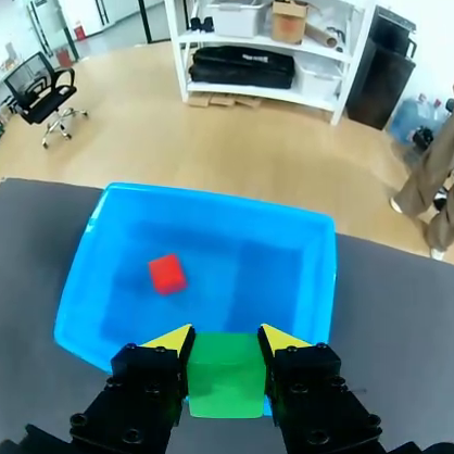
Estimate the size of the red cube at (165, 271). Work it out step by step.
Actual size ≈ 3.5 cm
Edges: (161, 257), (172, 291)
Apparent size = √((172 - 161)² + (291 - 257)²) = 36 px
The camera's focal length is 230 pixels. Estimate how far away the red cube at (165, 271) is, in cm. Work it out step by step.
Distance = focal length × actual size / apparent size = 230 × 3.5 / 36 = 22.4 cm
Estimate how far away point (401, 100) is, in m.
1.07
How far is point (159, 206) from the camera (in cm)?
21.7
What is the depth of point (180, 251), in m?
0.25
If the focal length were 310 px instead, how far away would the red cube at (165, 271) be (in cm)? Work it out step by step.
Distance = focal length × actual size / apparent size = 310 × 3.5 / 36 = 30.1 cm
